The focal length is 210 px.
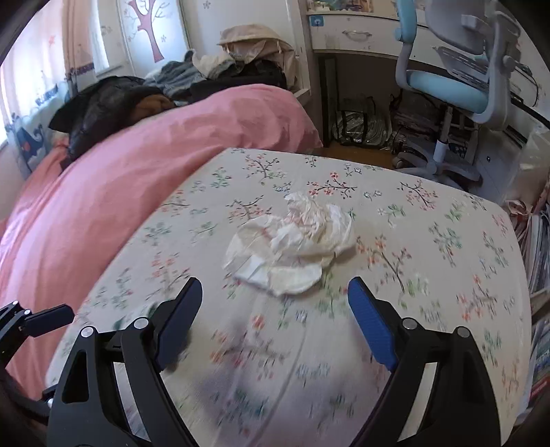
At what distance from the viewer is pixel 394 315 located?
0.077 meters

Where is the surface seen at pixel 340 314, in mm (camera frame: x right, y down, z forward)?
(51, 69, 146)

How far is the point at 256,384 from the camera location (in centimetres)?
11.7

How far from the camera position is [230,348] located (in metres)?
0.138

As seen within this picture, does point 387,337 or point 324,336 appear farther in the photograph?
point 324,336

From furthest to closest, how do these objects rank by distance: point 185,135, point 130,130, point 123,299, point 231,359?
point 130,130 → point 185,135 → point 123,299 → point 231,359

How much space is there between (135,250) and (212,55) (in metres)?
0.816

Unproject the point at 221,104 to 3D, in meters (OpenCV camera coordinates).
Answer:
(-0.122, -0.279, 0.429)

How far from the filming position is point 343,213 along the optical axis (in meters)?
0.180

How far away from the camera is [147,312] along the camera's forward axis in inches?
6.36

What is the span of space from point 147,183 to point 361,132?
115.2 cm

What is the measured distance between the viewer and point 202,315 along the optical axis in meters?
0.159

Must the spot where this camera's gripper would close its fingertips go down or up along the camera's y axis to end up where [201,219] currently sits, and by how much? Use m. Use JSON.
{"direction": "up", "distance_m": 0.041}

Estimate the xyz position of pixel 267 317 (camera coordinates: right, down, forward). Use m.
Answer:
(-0.005, 0.073, 0.153)

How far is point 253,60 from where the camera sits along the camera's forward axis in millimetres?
683

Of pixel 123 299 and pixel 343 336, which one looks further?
pixel 123 299

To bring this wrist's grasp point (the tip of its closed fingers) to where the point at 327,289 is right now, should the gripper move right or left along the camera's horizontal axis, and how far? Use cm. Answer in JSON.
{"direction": "right", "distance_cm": 4.2}

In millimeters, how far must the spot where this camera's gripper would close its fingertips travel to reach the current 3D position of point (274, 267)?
34

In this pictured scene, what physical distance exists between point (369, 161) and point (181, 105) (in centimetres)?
93.5

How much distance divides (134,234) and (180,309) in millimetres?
206

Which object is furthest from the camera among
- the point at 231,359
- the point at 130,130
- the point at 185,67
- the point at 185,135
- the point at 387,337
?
the point at 185,67

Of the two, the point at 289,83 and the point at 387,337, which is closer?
the point at 387,337

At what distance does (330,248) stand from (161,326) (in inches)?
5.22

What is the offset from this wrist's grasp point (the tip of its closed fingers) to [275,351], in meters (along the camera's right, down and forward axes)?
(0.000, 0.056, 0.004)

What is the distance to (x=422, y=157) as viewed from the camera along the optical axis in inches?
29.52

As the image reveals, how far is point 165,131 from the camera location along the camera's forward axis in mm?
344

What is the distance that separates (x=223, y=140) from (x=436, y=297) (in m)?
0.396
